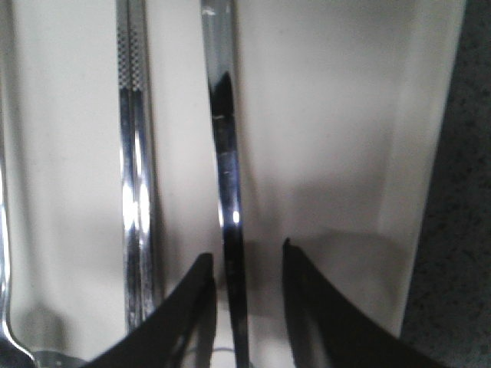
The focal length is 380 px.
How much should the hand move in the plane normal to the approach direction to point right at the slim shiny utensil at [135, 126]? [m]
left 0.038m, up 0.043m
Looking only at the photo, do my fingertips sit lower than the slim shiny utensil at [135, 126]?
yes
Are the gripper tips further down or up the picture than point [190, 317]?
up
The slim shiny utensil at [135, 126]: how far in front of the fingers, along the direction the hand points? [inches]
0.8in
